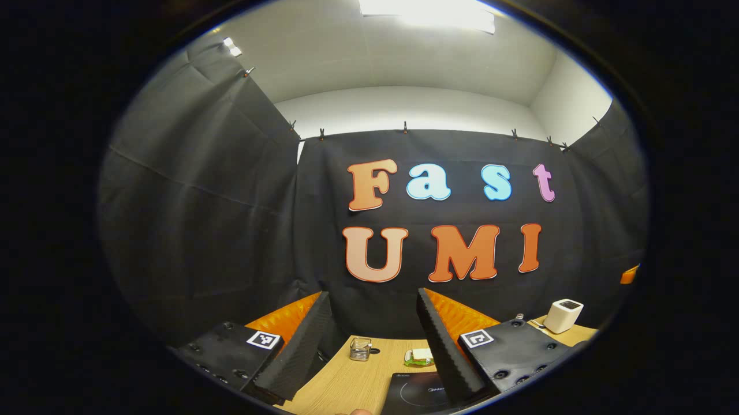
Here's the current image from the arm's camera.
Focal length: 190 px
Pixel (510,274) is how far from pixel (504,259) (cm)? Reply in plain English.
It comes to 10.2 cm.
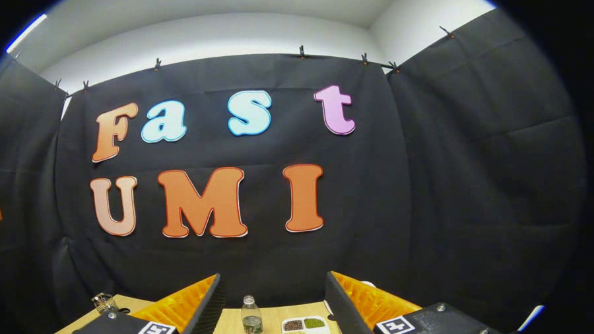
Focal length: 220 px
Pixel (252,49) is how far from pixel (181,106) (cm)? Reply in plain English.
It comes to 67.8 cm.
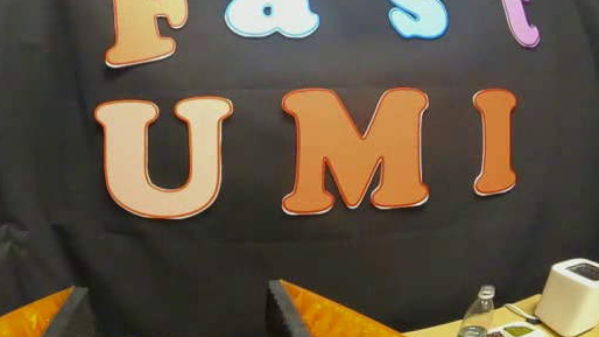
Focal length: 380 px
Pixel (87,49) is how far from pixel (239,162) (cm)? Reply in plain English.
It comes to 46.3 cm.
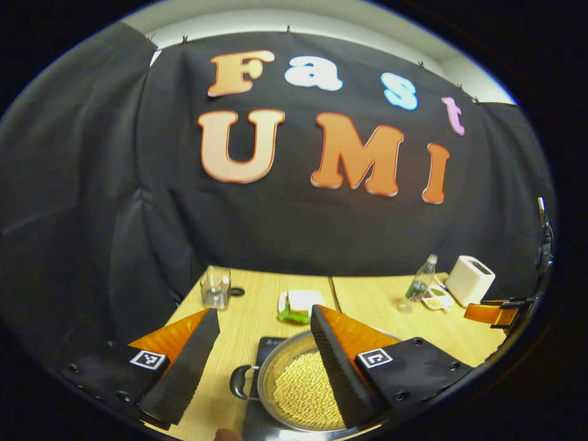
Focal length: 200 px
Pixel (138,271) is how far from pixel (171,272) (cm)? Reply in plain English.
It comes to 15.6 cm.
